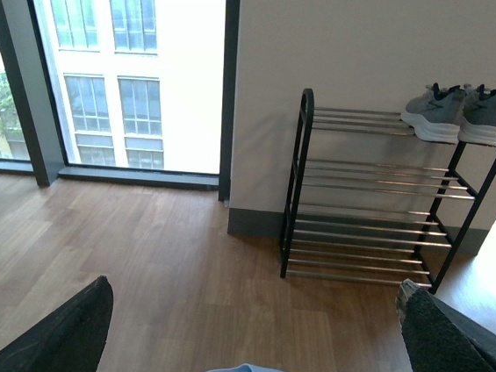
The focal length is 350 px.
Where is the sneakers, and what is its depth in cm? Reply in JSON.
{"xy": [456, 114], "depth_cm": 73.1}
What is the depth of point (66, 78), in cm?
157.9
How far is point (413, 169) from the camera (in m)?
1.066
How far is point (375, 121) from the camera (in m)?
0.985
